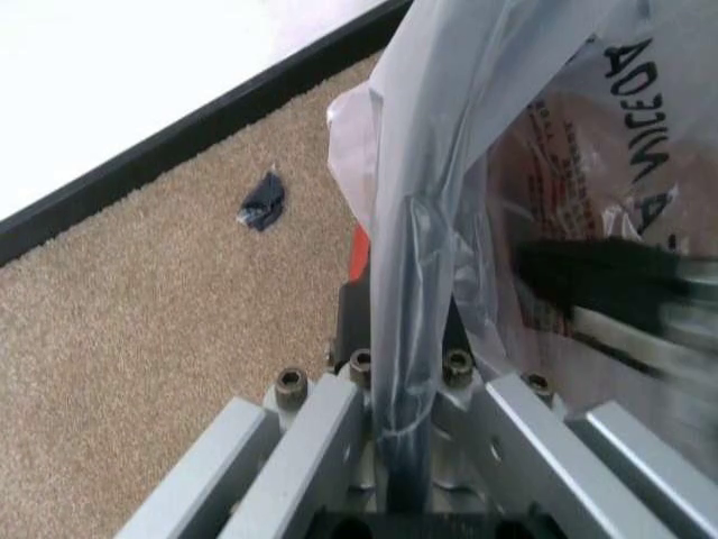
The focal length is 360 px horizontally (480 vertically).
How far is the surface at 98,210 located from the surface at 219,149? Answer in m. 0.162 m.
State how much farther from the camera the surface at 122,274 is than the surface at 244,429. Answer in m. 0.369 m.
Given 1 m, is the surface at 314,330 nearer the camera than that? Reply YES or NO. YES.
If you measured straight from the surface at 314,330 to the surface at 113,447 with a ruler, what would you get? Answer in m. 0.247 m.
